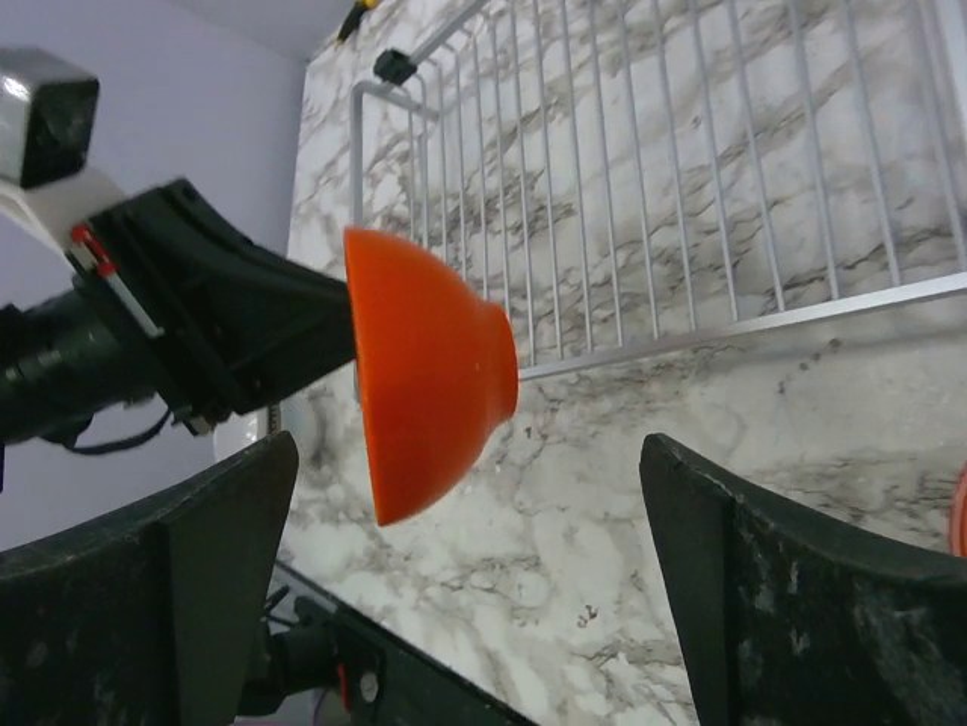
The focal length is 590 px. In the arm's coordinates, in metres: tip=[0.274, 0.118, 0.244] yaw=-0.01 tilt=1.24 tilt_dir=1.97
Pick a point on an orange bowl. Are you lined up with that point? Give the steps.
Orange bowl: pixel (434, 347)
Where the gripper would land if it went straight down: (830, 456)
Offset right in the picture ≈ -0.031 m
Offset up in the picture ≈ 0.032 m
Picture right, in the arm's axes = (cos(yaw), sin(yaw)) = (cos(-0.01), sin(-0.01)) = (1.000, -0.010)
Picture up, in the arm's axes = (-sin(yaw), cos(yaw)) = (0.010, 1.000)
Move = offset right × picture right + offset up × picture up = -0.031 × (1.000, -0.010) + 0.032 × (0.010, 1.000) = (-0.031, 0.032) m
Target = tip + move = (0.274, 0.118) + (-0.031, 0.032) = (0.243, 0.150) m
Length of the move = √((-0.031)² + 0.032²) = 0.045 m
Lined up (within 0.02 m)? 0.045 ≥ 0.02, so no
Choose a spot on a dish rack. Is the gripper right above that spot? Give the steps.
Dish rack: pixel (650, 174)
Where the gripper would land if it went straight down: (830, 456)
Offset right in the picture ≈ -0.090 m
Offset up in the picture ≈ 0.190 m
Picture right, in the arm's axes = (cos(yaw), sin(yaw)) = (cos(-0.01), sin(-0.01)) = (1.000, -0.010)
Picture up, in the arm's axes = (-sin(yaw), cos(yaw)) = (0.010, 1.000)
Move = offset right × picture right + offset up × picture up = -0.090 × (1.000, -0.010) + 0.190 × (0.010, 1.000) = (-0.088, 0.191) m
Target = tip + move = (0.274, 0.118) + (-0.088, 0.191) = (0.186, 0.309) m
Length of the move = √((-0.088)² + 0.191²) = 0.210 m
Lined up (within 0.02 m)? 0.210 ≥ 0.02, so no
